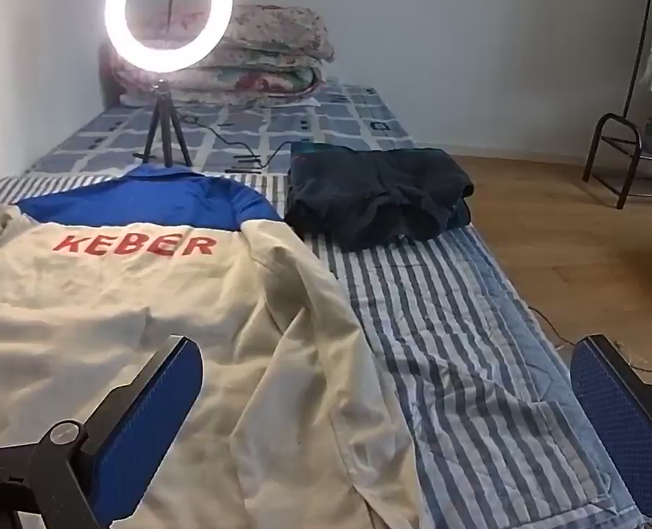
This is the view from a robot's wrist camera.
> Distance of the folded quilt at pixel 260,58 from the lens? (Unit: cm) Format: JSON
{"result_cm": 136.8}
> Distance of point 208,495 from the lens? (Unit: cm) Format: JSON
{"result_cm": 33.3}
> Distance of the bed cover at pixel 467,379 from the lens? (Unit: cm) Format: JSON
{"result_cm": 45.3}
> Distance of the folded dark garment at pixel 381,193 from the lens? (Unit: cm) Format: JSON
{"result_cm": 73.1}
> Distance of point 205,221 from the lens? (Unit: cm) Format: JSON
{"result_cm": 71.0}
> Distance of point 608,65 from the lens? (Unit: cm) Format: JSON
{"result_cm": 184.3}
